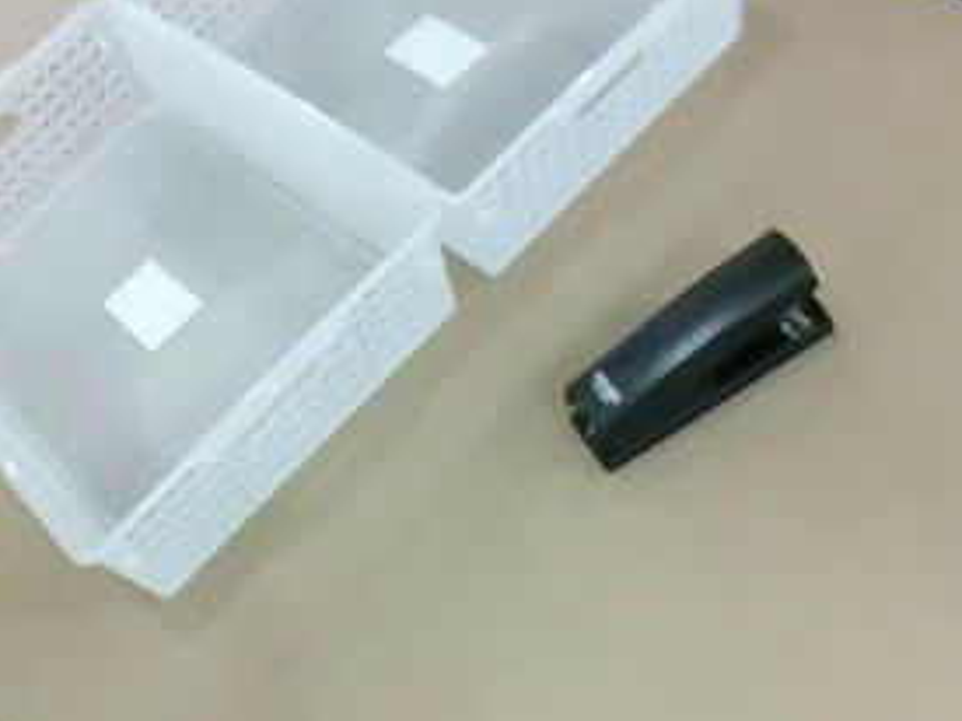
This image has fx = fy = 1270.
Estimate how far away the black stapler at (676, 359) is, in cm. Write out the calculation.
Actual size ≈ 11.6 cm
Endpoints: (573, 426), (812, 273)
Size in pixels = √((812 - 573)² + (426 - 273)²) = 284 px
Depth = focal length × actual size / size in pixels = 1270 × 11.6 / 284 = 51.9 cm
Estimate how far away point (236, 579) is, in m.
0.563
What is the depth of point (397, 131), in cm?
65.1
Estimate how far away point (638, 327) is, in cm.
50.9
